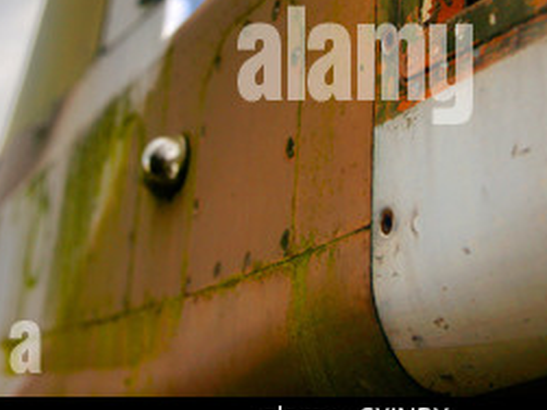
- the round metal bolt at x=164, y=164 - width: 4.0 cm.
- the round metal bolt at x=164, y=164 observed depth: 79.4 cm.
